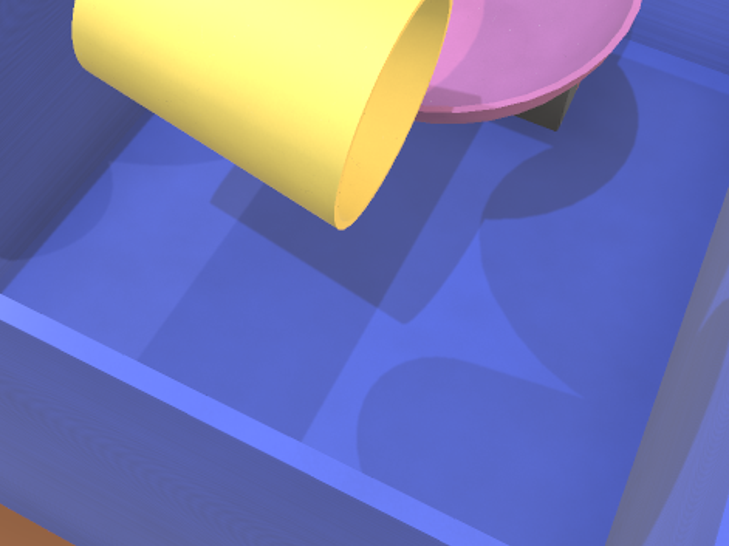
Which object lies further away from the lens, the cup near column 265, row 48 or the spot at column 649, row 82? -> The spot at column 649, row 82 lies farther out.
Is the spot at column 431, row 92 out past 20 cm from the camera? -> yes
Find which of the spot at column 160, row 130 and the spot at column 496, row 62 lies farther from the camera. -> Farther: the spot at column 160, row 130
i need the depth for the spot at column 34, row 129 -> Approximately 43.7 cm.
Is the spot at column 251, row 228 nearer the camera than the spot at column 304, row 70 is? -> no
